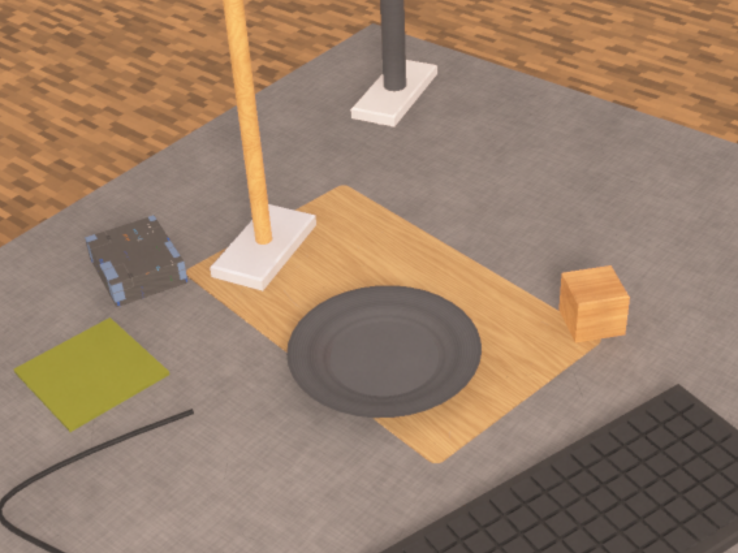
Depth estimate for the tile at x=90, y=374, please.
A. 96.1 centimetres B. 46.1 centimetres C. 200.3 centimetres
A
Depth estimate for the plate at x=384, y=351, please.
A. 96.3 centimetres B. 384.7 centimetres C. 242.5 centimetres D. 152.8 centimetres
A
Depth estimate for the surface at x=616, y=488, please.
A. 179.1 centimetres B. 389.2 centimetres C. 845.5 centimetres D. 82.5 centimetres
D
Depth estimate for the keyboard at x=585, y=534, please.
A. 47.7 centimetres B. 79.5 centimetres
B
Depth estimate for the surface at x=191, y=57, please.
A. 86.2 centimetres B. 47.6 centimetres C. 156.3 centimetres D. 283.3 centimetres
D
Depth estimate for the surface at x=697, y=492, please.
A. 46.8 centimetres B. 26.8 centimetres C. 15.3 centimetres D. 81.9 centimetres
D
